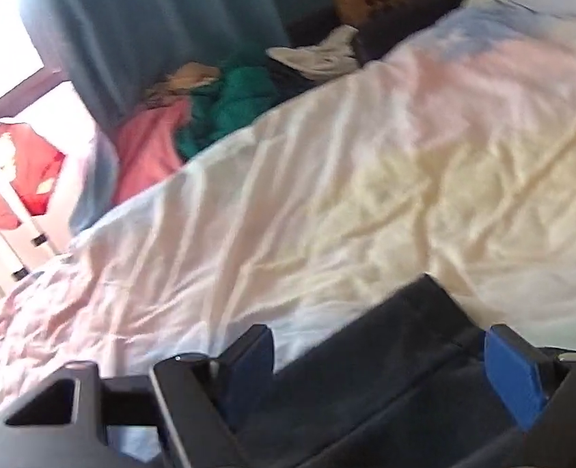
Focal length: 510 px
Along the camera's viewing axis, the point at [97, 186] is 138.5 cm out.
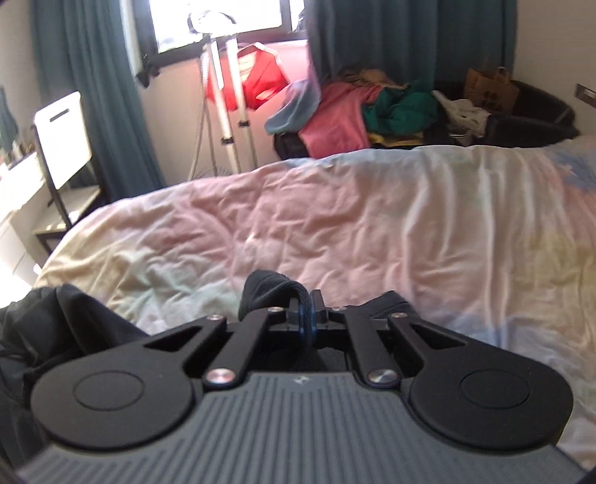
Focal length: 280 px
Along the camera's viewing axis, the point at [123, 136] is 132.3 cm out.
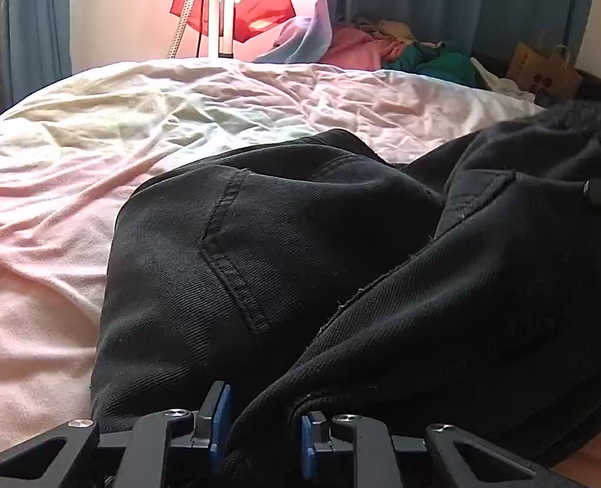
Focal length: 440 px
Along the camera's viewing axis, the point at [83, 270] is 27.0 cm out.
